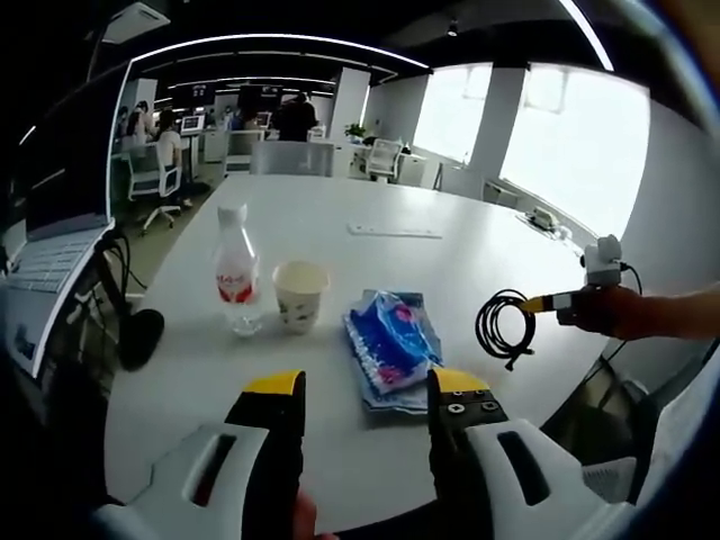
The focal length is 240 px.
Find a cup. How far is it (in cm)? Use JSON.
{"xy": [300, 281], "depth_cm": 31.7}
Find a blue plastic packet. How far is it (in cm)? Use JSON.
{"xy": [396, 354], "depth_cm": 27.4}
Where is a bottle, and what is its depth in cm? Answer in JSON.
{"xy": [236, 259], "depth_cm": 22.5}
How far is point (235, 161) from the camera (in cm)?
210.7
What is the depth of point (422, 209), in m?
0.91
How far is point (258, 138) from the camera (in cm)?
207.1
